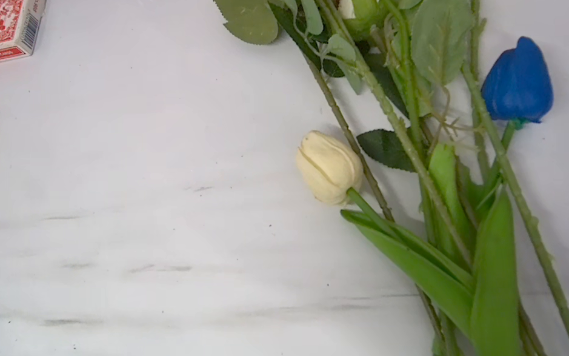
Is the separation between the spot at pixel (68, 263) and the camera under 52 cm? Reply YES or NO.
YES.
